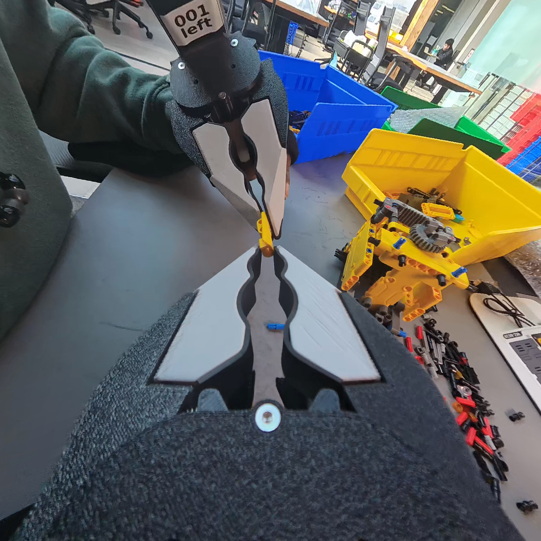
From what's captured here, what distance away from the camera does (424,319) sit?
273mm

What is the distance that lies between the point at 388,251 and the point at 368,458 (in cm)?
15.8

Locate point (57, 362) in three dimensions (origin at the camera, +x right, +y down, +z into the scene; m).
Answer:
(-0.143, 0.062, 0.152)

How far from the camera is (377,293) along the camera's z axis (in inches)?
8.16

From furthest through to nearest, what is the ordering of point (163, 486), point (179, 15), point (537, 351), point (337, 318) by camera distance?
1. point (537, 351)
2. point (179, 15)
3. point (337, 318)
4. point (163, 486)

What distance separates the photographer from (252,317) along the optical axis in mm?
212

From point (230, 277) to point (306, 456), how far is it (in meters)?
0.072

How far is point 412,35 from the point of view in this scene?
3939mm

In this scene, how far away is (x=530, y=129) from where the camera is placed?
11.123ft

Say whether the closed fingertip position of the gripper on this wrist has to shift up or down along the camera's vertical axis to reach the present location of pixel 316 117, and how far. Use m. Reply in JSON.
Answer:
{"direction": "up", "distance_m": 0.220}

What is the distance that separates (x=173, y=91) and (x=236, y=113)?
4.9 cm

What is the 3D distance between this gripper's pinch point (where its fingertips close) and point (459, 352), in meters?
0.255

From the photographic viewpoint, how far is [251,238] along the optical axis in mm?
274

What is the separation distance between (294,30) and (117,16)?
8.186 feet

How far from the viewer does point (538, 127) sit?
3303 mm

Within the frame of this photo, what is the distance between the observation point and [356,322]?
81 mm

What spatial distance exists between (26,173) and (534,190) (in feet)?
2.179

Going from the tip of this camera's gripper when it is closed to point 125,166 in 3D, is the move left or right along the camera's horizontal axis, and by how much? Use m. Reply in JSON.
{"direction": "left", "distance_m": 0.177}

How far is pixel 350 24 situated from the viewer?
4148mm

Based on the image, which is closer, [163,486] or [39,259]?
[163,486]

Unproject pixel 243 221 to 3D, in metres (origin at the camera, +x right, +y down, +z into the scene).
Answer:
(-0.034, -0.063, 0.288)

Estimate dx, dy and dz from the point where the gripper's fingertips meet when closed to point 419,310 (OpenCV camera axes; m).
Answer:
(0.133, 0.050, 0.050)

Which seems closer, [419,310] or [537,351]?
[419,310]

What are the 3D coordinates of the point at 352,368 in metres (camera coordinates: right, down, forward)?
(0.024, 0.029, 0.066)

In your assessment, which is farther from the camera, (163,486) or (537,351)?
(537,351)

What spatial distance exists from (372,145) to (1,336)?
0.451 metres

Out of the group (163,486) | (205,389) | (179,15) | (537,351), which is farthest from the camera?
(537,351)
